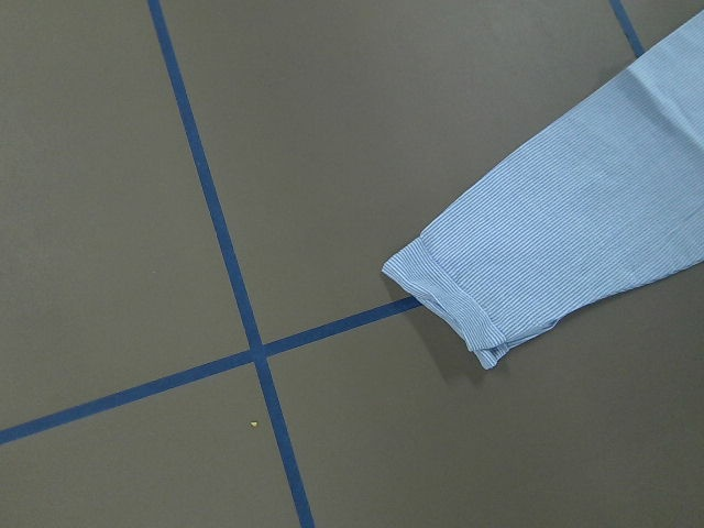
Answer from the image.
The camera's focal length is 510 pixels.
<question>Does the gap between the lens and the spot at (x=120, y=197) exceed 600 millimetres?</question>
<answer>no</answer>
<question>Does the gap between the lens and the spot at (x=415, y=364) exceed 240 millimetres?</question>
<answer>yes</answer>
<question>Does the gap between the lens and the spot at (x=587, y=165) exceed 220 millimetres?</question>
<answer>yes</answer>
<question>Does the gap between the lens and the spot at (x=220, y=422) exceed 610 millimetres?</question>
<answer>no</answer>
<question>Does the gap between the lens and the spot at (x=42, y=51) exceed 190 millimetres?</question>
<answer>yes</answer>
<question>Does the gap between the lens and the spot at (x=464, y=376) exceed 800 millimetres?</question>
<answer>no</answer>
